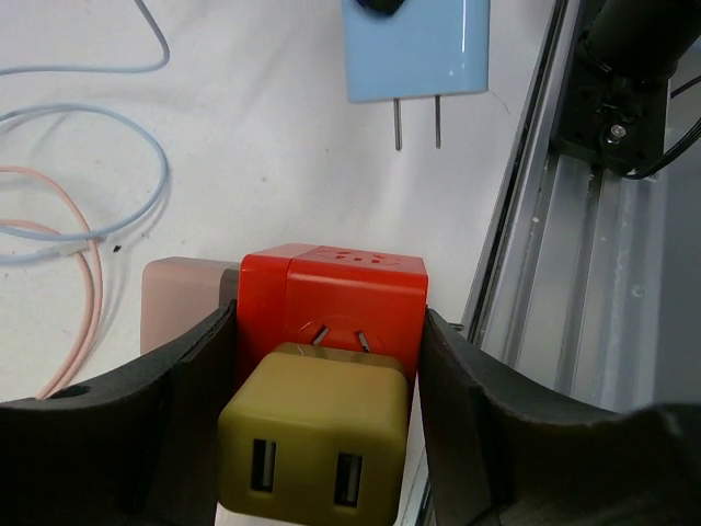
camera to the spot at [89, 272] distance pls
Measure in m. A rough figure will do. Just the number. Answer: 0.23
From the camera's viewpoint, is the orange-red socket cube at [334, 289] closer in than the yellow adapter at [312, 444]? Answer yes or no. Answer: No.
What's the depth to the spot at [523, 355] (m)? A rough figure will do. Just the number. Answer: 0.22
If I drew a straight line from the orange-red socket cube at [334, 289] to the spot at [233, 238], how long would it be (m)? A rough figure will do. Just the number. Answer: 0.13
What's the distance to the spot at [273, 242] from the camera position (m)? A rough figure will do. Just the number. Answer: 0.24
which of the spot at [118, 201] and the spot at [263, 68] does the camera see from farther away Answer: spot at [263, 68]
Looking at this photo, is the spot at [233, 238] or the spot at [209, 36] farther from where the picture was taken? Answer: spot at [209, 36]
